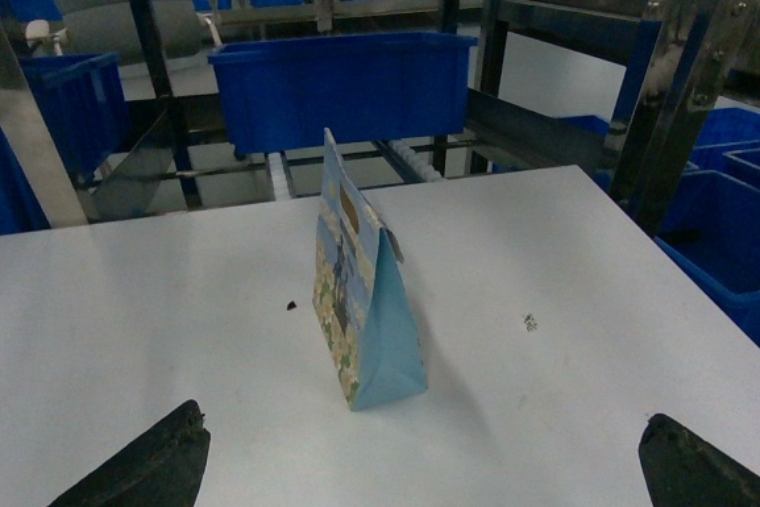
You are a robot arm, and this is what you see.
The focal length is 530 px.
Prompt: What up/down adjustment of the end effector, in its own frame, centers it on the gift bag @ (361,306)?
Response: down: 9.8 cm

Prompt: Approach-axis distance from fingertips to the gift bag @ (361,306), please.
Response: 20.5 cm

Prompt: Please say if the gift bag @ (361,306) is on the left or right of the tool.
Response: left

